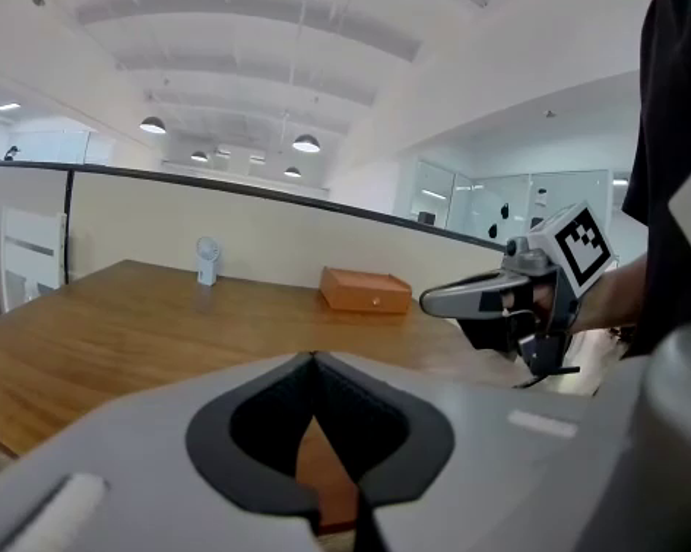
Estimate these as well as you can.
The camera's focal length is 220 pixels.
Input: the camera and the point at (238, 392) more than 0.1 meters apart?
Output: no
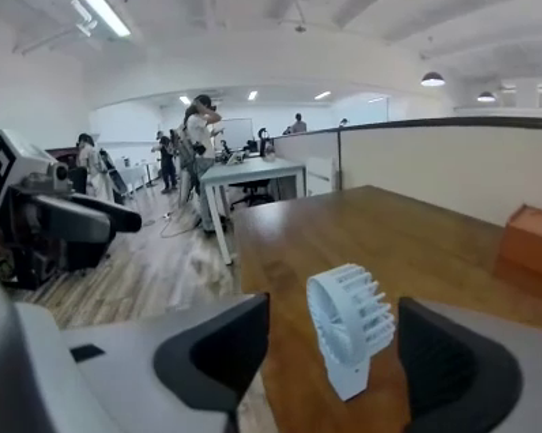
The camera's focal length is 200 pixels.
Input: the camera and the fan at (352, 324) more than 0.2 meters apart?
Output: no
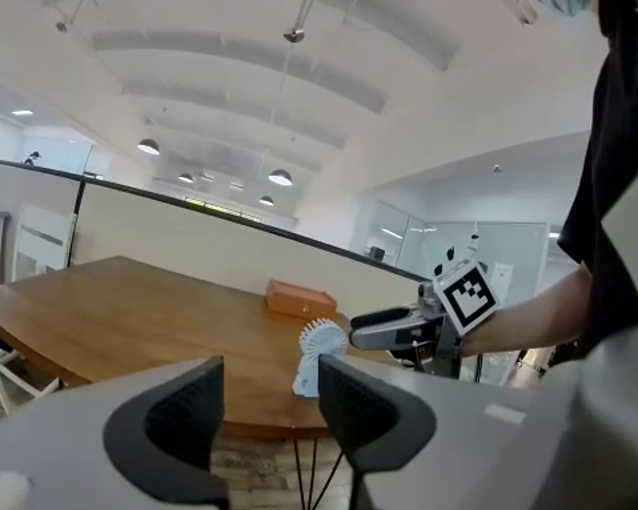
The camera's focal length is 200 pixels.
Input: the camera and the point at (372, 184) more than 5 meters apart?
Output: no
